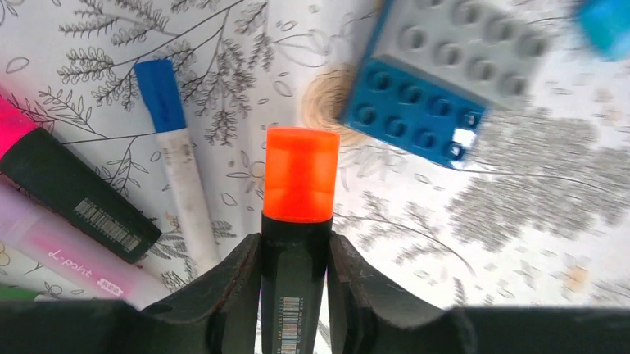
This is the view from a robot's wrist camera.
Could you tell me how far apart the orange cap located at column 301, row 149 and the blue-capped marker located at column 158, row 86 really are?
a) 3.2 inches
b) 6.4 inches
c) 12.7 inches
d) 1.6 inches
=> a)
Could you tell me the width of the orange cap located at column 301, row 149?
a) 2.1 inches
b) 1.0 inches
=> b)
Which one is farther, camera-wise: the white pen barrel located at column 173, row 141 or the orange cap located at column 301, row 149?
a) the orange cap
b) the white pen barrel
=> b)
